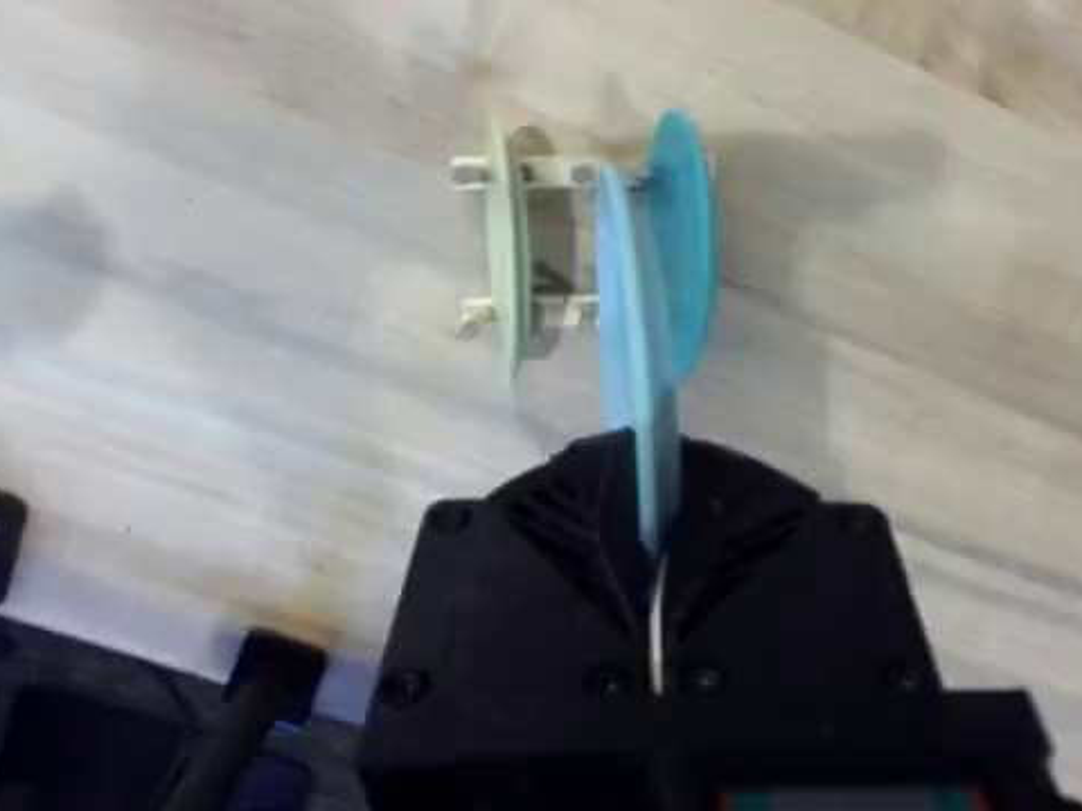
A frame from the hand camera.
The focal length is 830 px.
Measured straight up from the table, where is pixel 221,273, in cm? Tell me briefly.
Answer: Its height is 0.0 cm.
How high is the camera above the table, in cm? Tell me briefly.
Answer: The camera is at 42.7 cm.
